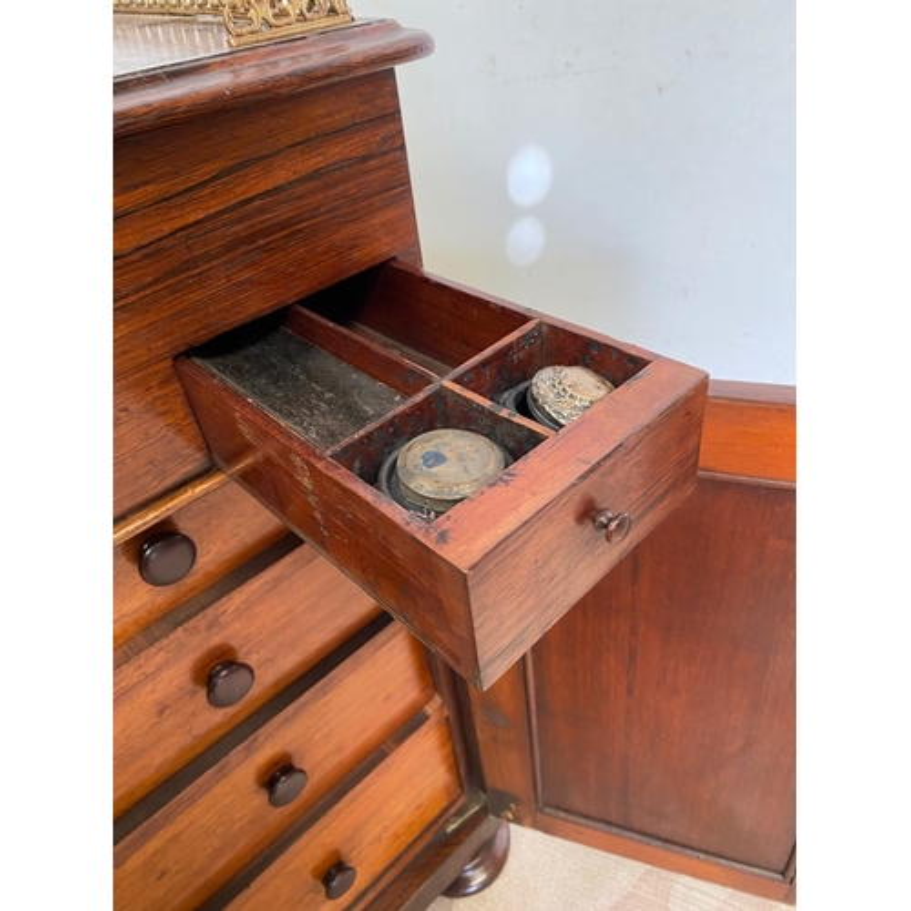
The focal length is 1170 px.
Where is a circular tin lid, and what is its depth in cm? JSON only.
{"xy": [447, 467], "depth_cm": 56.0}
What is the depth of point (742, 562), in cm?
73.9
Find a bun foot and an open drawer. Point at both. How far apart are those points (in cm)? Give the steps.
Bun foot: pixel (481, 866), depth ≈ 110.6 cm
Open drawer: pixel (421, 381), depth ≈ 61.5 cm
Offset across the image ≈ 42.7 cm
Depth offset = 110.6 − 61.5 = 49.1 cm
Straight-line distance = √(offset across the image² + depth offset²) = √(42.7² + 49.1²) = 65.1 cm
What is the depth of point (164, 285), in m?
0.599
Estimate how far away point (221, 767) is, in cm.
75.6
